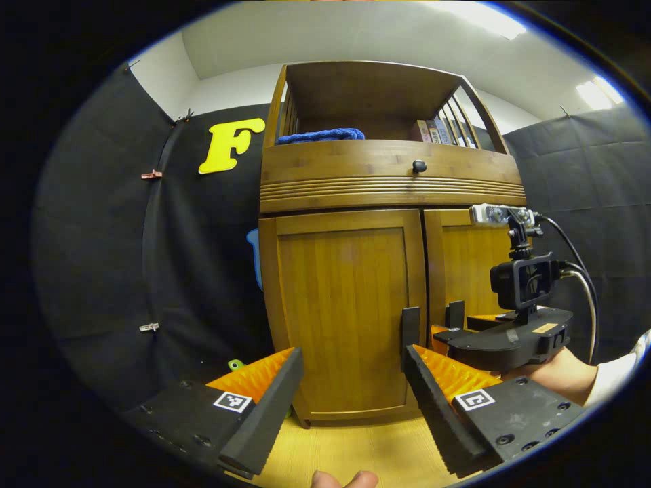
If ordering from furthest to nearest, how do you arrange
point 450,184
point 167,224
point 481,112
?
point 167,224
point 481,112
point 450,184

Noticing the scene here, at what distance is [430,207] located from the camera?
1.159 ft

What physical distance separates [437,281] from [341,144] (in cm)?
34.0

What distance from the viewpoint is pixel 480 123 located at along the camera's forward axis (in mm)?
964

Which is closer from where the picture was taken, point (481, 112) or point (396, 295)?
point (396, 295)

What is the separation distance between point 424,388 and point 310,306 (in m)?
0.291

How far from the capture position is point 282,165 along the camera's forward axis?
37.0 cm

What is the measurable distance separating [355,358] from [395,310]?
0.132 m

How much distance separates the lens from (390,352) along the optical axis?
0.348 metres

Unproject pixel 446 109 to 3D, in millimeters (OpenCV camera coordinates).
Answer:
(461, -625, 608)

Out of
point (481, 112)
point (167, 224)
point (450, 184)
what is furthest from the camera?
point (167, 224)

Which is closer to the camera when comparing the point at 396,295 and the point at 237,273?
the point at 396,295

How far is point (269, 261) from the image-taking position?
1.183 ft

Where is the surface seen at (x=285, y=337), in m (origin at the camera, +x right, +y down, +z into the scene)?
(-0.076, 0.190, 0.355)

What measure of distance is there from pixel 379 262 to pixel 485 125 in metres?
0.556

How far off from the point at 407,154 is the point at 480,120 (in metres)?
1.325

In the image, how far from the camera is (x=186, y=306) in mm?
742

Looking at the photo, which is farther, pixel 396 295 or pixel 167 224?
pixel 167 224

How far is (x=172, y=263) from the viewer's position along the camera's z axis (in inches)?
29.04

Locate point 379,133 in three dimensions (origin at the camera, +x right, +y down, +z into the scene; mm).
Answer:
(208, -519, 768)

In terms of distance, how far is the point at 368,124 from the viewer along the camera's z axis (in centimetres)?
77.1

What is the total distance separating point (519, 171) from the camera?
0.849 meters

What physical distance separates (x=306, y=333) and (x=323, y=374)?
11.3cm
